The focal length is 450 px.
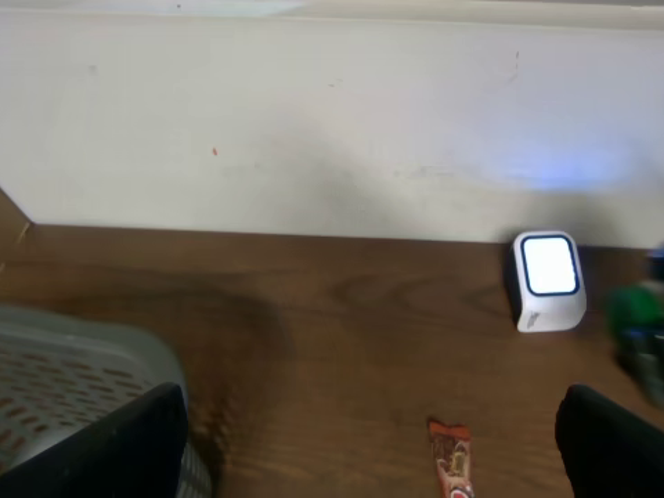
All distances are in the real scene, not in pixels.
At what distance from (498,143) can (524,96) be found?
0.073 metres

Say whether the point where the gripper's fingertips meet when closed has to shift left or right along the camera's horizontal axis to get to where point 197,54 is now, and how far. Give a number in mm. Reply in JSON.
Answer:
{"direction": "left", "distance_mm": 152}

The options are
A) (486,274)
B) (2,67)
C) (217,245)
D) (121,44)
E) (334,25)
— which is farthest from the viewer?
(217,245)

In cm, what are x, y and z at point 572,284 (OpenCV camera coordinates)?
(32.4, 4.8, 58.1)

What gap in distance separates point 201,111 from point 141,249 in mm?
290

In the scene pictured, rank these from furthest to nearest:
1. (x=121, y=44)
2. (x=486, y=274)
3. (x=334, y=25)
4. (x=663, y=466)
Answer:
(x=486, y=274), (x=121, y=44), (x=334, y=25), (x=663, y=466)

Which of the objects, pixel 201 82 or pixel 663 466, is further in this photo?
pixel 201 82

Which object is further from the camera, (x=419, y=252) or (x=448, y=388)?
(x=419, y=252)

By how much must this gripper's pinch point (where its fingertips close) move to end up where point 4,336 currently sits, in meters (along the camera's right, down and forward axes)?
(-0.244, 0.030, 0.249)

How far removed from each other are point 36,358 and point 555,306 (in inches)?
22.24

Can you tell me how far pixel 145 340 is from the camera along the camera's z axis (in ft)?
1.075

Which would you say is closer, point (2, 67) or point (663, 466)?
point (663, 466)

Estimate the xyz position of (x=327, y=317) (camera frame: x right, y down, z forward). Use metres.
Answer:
(-0.006, 0.099, 0.652)

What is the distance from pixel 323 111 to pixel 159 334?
38.4cm

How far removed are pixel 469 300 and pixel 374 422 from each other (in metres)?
0.226

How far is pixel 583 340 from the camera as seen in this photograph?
605 mm

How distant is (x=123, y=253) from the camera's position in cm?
74.4

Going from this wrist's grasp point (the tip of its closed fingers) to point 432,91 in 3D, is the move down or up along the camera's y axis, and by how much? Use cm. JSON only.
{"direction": "up", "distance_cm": 21.2}

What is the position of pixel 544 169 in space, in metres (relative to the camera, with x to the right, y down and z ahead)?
(0.283, -0.106, 0.575)

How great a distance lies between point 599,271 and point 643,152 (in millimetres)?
210

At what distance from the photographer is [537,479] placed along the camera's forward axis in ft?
1.670

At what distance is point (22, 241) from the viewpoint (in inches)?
30.37

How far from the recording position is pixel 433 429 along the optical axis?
551mm

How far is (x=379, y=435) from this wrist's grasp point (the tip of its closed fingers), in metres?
0.500

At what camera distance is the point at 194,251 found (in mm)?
738

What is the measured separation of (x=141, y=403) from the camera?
0.281 ft

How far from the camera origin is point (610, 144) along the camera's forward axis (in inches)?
20.81
